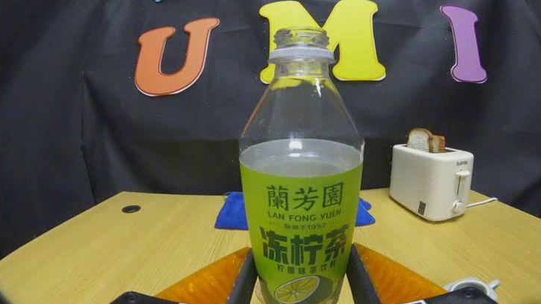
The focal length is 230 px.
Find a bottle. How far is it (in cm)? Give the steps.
Position in the image: (302, 207)
Endpoints: (241, 171), (361, 171)
Apparent span = 361 - 241 = 120 px
Actual span ~ 5.2 cm
Distance = focal length * actual span / apparent span = 230 * 5.2 / 120 = 10.0 cm
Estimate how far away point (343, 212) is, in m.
0.10
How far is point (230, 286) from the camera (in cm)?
9.2
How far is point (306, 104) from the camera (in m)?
0.10
